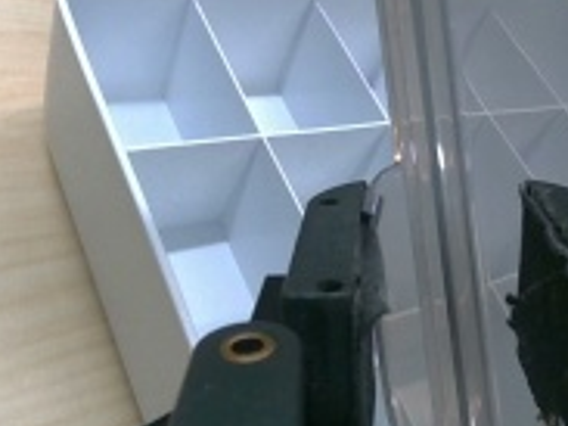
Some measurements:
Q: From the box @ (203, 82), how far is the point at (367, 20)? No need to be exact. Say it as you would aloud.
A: four inches
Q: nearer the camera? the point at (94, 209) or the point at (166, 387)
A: the point at (166, 387)
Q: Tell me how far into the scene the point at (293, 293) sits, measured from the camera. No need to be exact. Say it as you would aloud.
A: three inches
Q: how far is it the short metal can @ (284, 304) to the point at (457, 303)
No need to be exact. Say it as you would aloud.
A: not found
